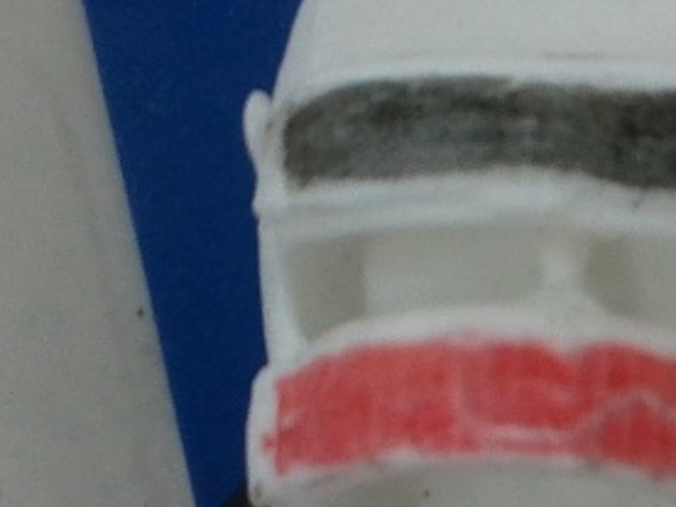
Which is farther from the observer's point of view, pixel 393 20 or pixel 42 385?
pixel 42 385

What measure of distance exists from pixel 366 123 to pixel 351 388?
22 millimetres

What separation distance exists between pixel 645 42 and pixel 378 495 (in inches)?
1.77

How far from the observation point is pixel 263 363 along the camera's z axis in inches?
5.54

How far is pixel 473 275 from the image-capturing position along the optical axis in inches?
3.64

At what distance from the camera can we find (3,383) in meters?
0.141

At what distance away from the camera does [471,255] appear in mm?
93

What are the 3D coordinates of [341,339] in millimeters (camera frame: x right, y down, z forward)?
(0, 7, 92)

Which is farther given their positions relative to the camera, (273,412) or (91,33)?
(91,33)

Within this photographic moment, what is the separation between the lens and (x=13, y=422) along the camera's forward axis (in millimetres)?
143

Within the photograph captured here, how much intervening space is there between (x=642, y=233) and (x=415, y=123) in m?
0.021

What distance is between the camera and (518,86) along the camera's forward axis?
91 millimetres

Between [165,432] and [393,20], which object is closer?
[393,20]

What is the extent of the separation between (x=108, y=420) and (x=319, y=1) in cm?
6.6

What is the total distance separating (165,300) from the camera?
0.140 m

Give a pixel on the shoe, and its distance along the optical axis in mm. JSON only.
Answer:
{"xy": [542, 309], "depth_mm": 88}

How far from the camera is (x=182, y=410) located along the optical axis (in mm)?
143

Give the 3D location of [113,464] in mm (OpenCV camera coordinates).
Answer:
(-29, 27, 145)
